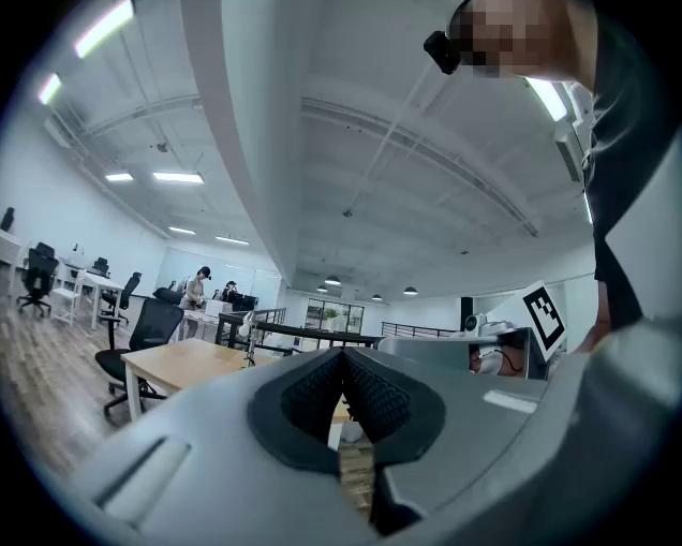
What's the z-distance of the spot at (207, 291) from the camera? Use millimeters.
around 4616 millimeters
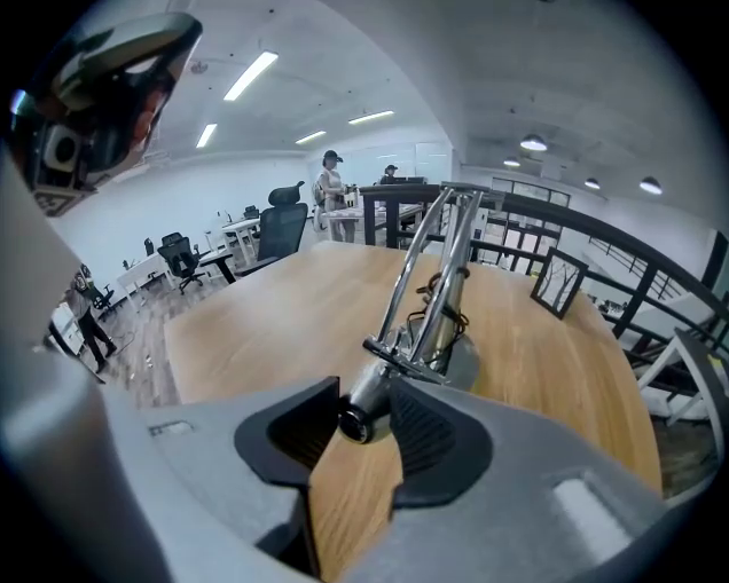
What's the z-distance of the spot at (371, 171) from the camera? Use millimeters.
around 4461 millimeters
